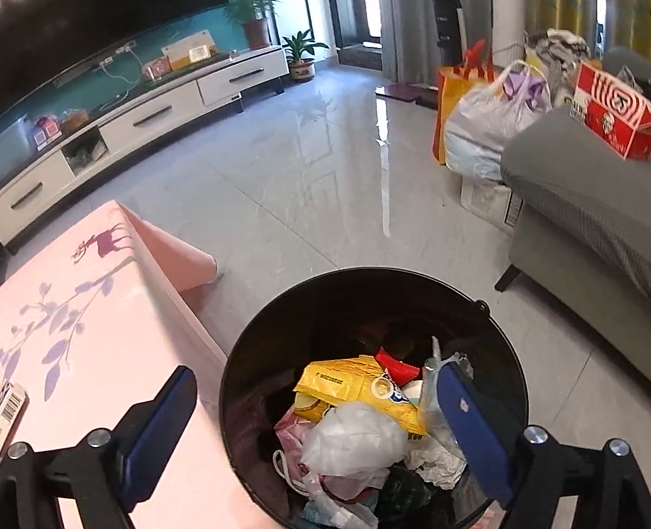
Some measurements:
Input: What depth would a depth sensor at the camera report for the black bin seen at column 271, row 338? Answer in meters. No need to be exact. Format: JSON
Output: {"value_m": 0.3}
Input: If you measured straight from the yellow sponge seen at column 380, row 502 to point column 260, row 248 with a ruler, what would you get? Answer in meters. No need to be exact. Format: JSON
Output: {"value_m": null}
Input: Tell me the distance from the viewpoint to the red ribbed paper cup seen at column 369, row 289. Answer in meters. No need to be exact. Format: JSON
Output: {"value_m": null}
